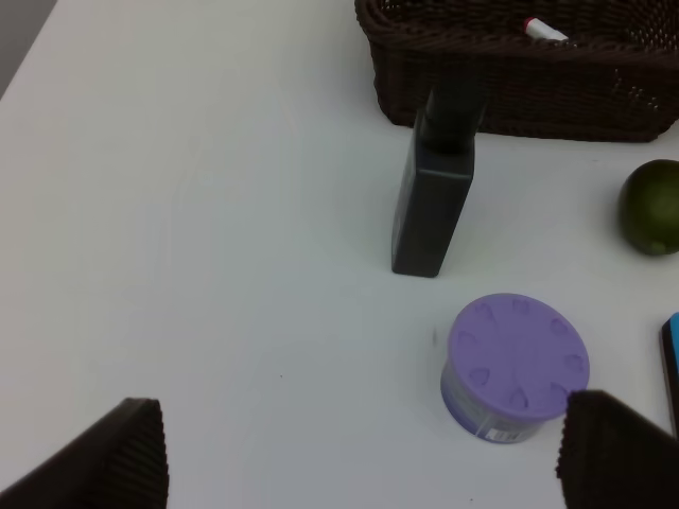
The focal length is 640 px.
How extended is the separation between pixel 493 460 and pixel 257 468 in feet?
0.440

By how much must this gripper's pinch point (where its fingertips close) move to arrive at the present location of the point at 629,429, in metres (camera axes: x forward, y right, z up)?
(-0.023, 0.041, 0.003)

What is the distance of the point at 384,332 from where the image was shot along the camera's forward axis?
1.362ft

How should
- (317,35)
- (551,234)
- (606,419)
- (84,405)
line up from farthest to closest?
1. (317,35)
2. (551,234)
3. (84,405)
4. (606,419)

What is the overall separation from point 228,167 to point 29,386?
208 millimetres

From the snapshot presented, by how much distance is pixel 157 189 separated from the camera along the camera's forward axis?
0.473 meters

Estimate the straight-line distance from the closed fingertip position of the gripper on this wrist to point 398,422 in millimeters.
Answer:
266

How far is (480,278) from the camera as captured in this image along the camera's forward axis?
0.448m

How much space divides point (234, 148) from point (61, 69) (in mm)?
172

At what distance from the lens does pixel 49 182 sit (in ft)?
1.536

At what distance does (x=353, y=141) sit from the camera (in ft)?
1.706

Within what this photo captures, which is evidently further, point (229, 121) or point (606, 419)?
point (229, 121)

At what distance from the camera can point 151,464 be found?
0.114 meters

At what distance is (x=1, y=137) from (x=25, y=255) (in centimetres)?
11.9

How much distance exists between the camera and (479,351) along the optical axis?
351mm

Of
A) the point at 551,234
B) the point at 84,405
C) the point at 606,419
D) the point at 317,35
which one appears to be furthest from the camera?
the point at 317,35

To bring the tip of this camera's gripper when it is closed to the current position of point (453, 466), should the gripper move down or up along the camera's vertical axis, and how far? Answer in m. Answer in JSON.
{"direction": "down", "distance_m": 0.088}

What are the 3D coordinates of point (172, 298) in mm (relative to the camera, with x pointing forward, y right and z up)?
(418, -112, -26)

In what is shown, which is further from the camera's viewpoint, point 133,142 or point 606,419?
point 133,142

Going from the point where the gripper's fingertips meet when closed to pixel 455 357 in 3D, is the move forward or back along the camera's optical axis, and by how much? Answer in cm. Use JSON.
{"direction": "forward", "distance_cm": 22.6}

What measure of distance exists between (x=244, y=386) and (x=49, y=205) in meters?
0.200

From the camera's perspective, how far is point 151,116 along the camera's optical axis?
519 millimetres

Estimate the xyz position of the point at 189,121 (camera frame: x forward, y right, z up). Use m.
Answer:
(0.519, -0.125, 0.110)

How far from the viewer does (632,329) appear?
0.432 m

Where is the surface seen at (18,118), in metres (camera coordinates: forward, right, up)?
(0.506, -0.254, 0.109)

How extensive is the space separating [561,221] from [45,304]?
1.193 feet
